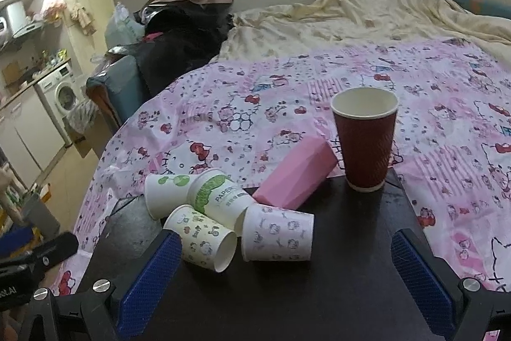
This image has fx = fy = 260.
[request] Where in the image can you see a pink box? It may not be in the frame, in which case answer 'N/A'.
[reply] (296,175)
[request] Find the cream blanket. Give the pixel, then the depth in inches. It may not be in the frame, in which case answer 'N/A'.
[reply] (379,7), 45.7in
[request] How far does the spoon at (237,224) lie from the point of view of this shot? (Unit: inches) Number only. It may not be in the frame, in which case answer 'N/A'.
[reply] N/A
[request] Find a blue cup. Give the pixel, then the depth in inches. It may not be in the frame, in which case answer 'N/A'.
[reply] N/A
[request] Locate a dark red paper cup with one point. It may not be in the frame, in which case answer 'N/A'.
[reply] (365,140)
